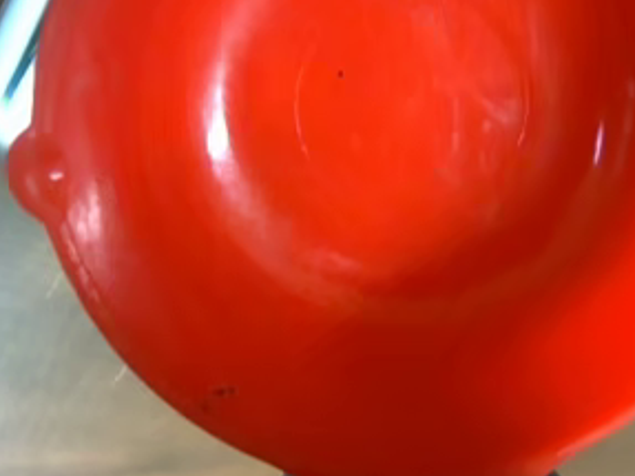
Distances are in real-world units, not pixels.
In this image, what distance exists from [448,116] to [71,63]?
4.0cm

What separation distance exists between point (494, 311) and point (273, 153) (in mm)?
32

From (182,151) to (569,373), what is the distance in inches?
1.90

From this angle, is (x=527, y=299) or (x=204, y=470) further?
(x=204, y=470)

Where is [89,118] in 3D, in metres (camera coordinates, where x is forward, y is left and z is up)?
(0.074, 0.022, 0.012)

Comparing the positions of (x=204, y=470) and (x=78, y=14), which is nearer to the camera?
(x=78, y=14)

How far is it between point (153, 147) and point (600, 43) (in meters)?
0.050

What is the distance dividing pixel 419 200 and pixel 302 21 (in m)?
0.025

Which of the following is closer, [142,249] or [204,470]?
[142,249]

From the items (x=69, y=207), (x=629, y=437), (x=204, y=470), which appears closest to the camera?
(x=69, y=207)

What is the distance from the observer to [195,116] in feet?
0.274

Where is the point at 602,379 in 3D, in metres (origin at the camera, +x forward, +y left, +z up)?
(0.070, -0.029, -0.014)

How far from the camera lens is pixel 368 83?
8.3 cm

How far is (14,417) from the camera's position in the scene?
0.231 metres

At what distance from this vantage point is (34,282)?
21.2 centimetres

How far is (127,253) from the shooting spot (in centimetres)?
7.5

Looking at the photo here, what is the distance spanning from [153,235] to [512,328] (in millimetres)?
40

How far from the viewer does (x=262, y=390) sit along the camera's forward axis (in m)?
0.076

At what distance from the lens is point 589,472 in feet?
1.291

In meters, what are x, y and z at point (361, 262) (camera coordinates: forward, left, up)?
(0.087, -0.006, -0.003)

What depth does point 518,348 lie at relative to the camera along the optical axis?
0.078 meters

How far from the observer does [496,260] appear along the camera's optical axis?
0.084m

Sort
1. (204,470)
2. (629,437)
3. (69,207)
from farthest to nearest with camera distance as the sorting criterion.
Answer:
(629,437) → (204,470) → (69,207)
